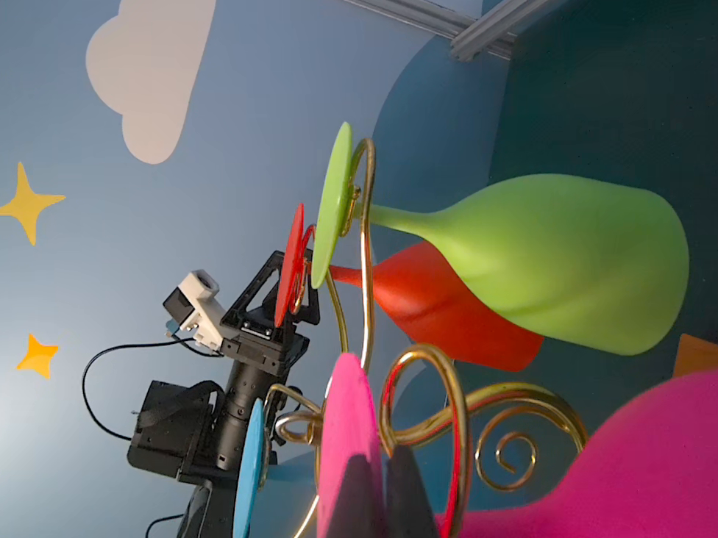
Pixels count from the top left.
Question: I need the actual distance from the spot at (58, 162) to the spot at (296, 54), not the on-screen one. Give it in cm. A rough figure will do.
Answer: 40 cm

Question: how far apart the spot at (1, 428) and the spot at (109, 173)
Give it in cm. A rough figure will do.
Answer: 37 cm

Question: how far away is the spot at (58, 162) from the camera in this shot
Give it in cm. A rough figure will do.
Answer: 74 cm

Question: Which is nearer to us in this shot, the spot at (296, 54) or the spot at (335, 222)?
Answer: The spot at (335, 222)

